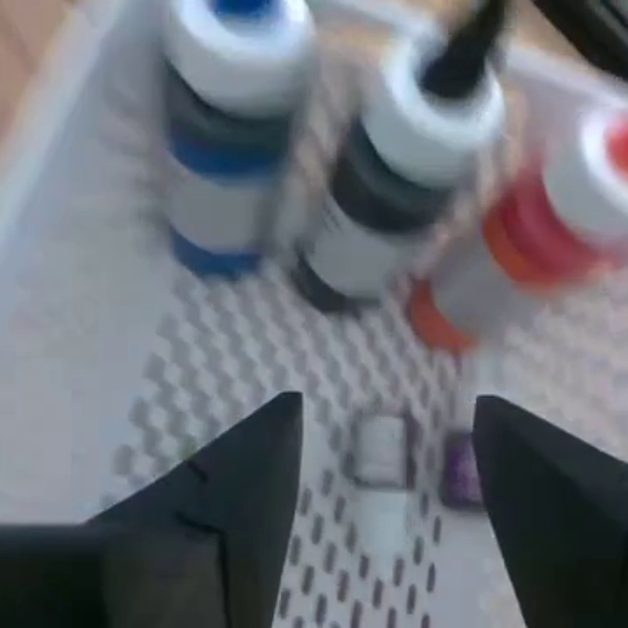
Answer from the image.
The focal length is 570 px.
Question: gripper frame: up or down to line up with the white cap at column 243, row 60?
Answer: up

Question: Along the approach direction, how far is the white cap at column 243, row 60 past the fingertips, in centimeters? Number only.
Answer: 2.3

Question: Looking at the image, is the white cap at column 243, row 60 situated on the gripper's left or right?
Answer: left

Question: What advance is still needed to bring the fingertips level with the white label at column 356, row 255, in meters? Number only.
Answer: 0.057

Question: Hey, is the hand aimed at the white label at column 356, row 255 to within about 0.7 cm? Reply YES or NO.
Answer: NO

